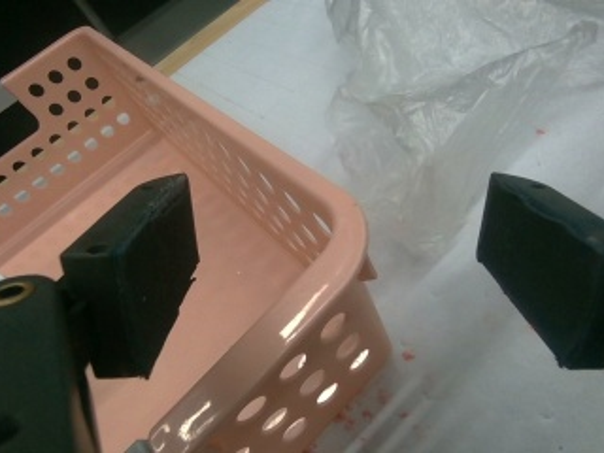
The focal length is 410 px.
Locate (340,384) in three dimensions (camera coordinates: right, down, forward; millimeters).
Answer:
(13, 52, 135)

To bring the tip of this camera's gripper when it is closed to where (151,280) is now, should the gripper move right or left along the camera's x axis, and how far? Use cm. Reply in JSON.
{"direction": "left", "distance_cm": 3.9}

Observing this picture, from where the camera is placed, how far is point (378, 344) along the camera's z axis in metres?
0.139

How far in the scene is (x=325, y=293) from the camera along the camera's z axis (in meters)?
0.085

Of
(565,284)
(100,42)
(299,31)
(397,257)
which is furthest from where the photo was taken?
(299,31)

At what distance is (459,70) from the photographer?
0.235m

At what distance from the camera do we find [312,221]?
123 millimetres

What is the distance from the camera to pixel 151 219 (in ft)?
0.283

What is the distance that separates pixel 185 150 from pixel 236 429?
0.611 feet

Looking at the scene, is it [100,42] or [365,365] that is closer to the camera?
[365,365]

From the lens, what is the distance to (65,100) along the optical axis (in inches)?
11.24

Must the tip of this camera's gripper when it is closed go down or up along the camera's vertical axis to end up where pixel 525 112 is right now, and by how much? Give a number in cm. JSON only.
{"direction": "up", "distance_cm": 5.3}

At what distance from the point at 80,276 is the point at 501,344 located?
13.5cm

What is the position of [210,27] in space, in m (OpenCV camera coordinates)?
(-0.104, -0.228, 0.472)

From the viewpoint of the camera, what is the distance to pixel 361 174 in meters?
0.218

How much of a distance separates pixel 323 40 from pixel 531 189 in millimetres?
265

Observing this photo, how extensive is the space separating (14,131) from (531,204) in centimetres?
192.5

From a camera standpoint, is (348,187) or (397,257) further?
(348,187)

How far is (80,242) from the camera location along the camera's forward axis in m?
0.077

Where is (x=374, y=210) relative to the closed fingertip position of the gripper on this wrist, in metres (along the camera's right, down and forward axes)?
(0.027, -0.003, 0.093)

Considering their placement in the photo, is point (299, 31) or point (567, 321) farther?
point (299, 31)

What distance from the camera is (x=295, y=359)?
4.25 inches

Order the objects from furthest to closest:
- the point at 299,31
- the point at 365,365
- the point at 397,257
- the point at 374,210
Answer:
1. the point at 299,31
2. the point at 374,210
3. the point at 397,257
4. the point at 365,365

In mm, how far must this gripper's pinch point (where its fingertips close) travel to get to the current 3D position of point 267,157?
28

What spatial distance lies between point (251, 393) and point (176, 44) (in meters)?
1.763

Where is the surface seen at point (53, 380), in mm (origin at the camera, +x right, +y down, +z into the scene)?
(-32, 20, 53)

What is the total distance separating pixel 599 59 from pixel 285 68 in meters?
0.202
